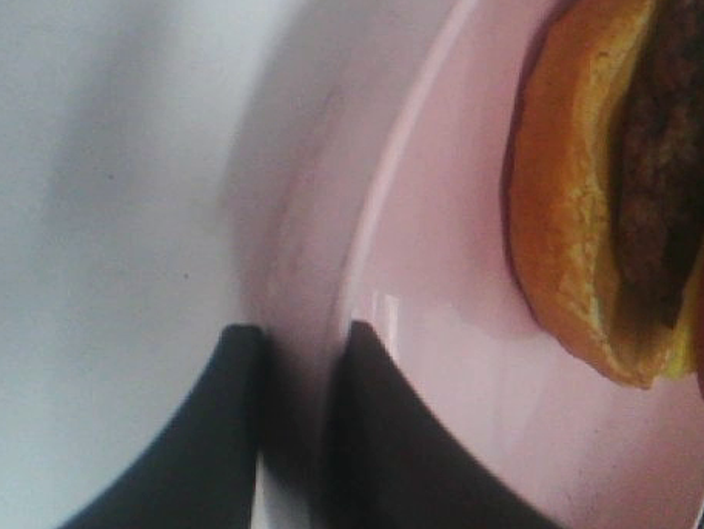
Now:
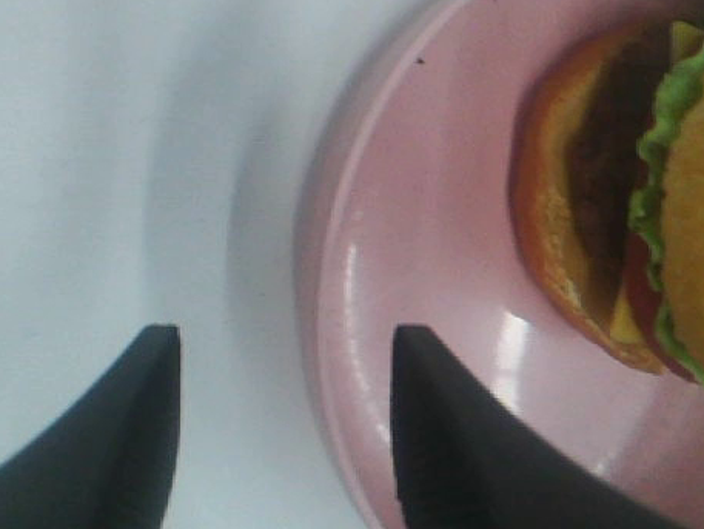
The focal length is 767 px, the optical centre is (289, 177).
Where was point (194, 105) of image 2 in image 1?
[87, 20]
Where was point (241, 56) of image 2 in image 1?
out of view
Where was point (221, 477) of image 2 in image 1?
out of view
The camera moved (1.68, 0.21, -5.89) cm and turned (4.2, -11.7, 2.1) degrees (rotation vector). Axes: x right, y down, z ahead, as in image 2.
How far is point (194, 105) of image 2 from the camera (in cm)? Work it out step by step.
In image 1: (87, 20)
Lens distortion: small
With the camera's turn undone = (87, 20) rotated by (-4.2, 11.7, -2.1) degrees = (245, 86)
Shift in x = 245 - 194 = 51 px
Pixels from centre = 245 - 289 = -44 px
Depth = (focal length * move right - pixels from centre * move ahead) / shift = (767 * 1.68 - (-44) * (-5.89)) / 51 = (1288.56 - 259.16) / 51 = 1029.4 / 51 = 20.2 cm
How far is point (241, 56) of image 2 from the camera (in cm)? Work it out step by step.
In image 1: out of view, so can't triangulate
Depth by eye ≈ 20.7 cm
